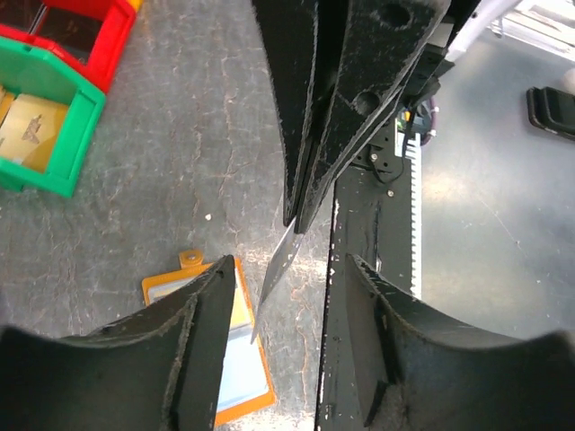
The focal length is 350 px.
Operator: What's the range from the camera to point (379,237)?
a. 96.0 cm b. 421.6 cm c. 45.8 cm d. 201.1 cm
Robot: c. 45.8 cm
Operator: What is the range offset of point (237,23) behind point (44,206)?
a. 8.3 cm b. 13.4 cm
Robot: b. 13.4 cm
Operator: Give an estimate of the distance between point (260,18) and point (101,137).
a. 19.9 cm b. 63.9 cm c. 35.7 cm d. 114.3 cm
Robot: c. 35.7 cm
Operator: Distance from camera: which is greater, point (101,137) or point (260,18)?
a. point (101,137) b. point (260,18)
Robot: a. point (101,137)
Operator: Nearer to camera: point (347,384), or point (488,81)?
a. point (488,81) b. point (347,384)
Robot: b. point (347,384)
